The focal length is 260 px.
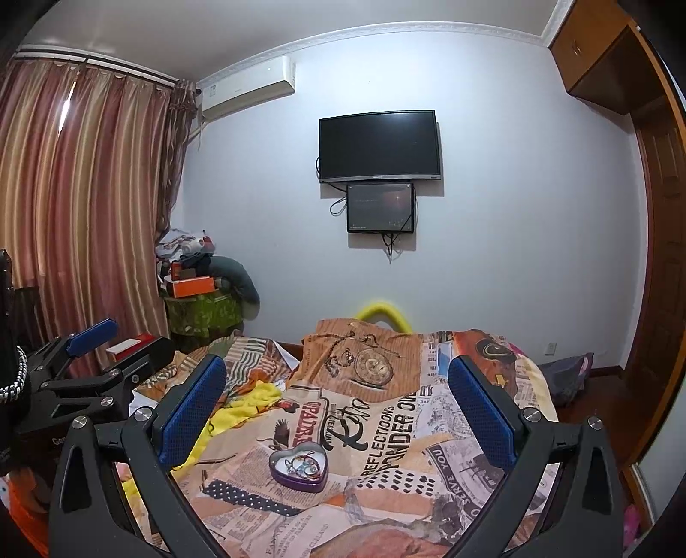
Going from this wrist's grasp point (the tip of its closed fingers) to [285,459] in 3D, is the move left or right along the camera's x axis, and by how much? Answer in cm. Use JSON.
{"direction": "left", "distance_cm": 8.7}

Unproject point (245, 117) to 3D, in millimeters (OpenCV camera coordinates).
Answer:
(-698, -1306, 1699)

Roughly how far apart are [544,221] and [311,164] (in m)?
1.534

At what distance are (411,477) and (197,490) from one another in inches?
13.78

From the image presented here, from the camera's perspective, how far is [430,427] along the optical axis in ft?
1.465

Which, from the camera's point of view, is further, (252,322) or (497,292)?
(252,322)

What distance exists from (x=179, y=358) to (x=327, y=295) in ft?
3.340

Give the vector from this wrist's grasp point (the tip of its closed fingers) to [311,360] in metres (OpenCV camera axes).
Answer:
(-0.075, 0.203, 0.683)

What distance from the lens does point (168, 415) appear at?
0.066 meters

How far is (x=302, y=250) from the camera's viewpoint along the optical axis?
1.743 meters

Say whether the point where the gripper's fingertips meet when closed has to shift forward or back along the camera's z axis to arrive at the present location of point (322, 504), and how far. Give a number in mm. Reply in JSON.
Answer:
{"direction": "forward", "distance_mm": 146}

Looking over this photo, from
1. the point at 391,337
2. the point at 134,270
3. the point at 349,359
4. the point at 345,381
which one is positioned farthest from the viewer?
the point at 134,270

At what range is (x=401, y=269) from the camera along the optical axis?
1560mm

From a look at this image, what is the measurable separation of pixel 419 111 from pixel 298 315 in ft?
5.114

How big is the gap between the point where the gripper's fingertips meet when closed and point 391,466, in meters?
0.345

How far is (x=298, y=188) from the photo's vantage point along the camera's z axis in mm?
1671

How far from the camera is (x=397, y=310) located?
161.2cm

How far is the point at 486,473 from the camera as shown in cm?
30.3

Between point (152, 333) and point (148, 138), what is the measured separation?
5.036ft

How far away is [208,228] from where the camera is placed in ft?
6.485

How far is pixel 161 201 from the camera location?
178.2cm

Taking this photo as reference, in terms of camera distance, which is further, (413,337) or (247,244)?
(247,244)

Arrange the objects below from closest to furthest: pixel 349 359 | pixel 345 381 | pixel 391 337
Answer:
pixel 345 381 → pixel 349 359 → pixel 391 337

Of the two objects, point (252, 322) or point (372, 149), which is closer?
point (372, 149)

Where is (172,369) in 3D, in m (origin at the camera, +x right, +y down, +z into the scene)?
(-0.695, 0.364, 0.941)

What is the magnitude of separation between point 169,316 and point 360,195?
5.175 ft

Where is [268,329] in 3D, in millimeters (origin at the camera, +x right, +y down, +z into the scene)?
(-504, 347, 1957)
